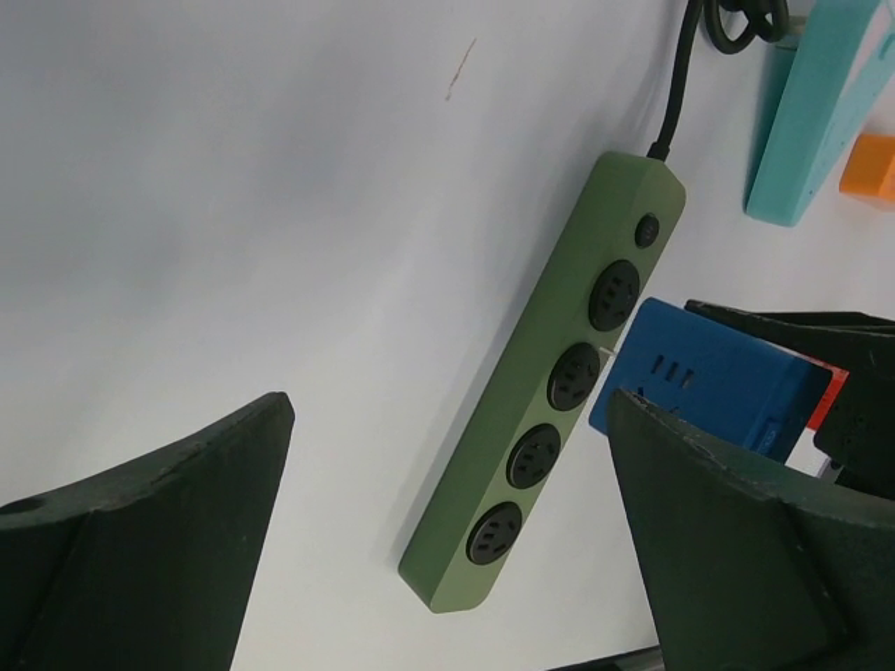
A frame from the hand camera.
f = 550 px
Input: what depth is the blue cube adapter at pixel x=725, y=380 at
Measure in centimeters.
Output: 19.6
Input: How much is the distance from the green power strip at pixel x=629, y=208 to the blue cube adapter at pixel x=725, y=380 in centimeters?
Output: 9.1
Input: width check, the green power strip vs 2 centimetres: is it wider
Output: yep
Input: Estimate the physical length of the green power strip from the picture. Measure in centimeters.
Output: 23.2
